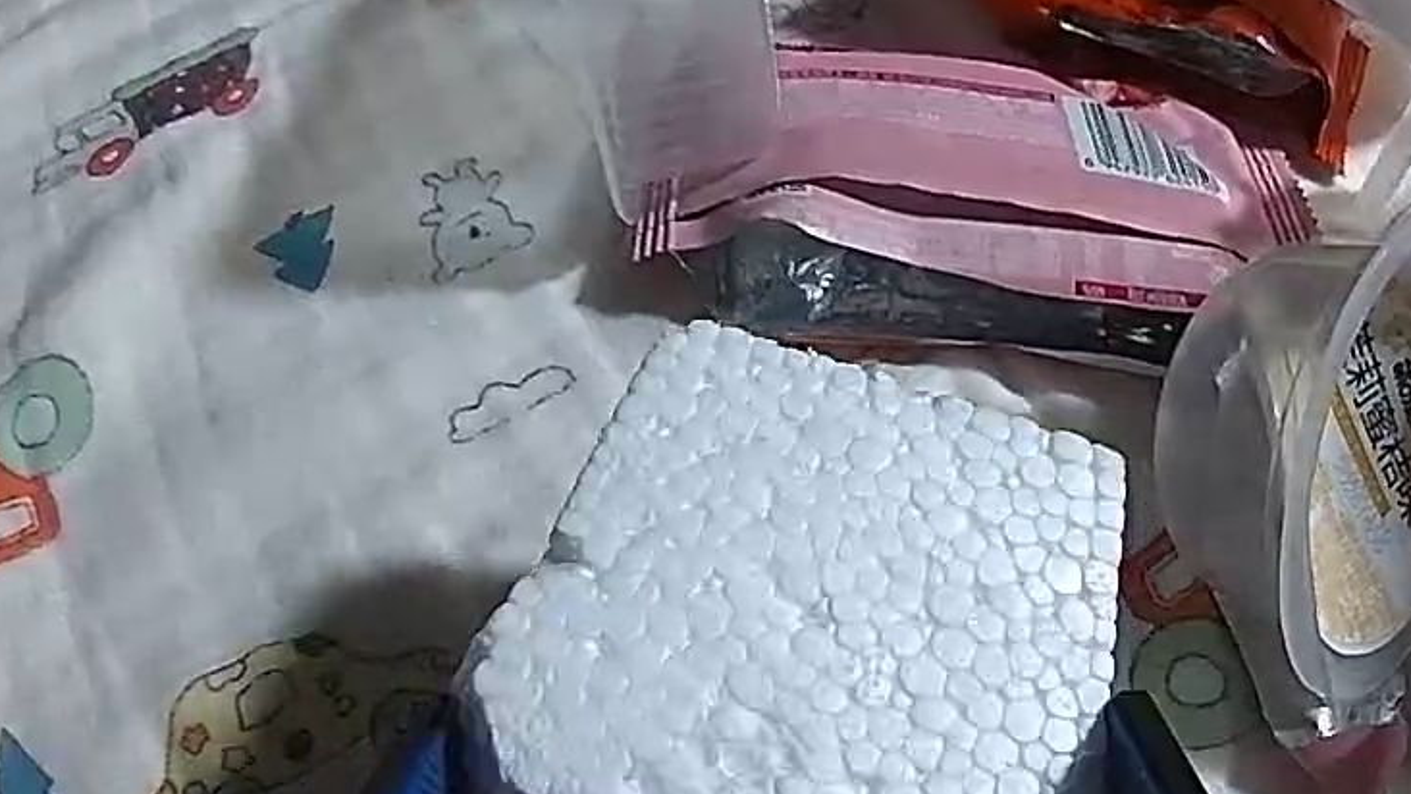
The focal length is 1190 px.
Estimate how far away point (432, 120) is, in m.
0.225
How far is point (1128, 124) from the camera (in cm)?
21.3
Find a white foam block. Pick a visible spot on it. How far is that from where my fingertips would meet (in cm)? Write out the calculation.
Where the fingertips would meet: at (771, 722), depth: about 13.1 cm
White foam block: at (793, 688), depth: about 11.4 cm
Forward = object depth - fingertip depth = 11.4 - 13.1 = -1.7 cm
Right of the fingertips: about 0.2 cm
Down from the fingertips: about -0.8 cm
Straight-line distance = sqrt(forward^2 + right^2 + down^2) = sqrt((-1.7)^2 + 0.2^2 + (-0.8)^2) = 1.9 cm
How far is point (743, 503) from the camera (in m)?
0.127
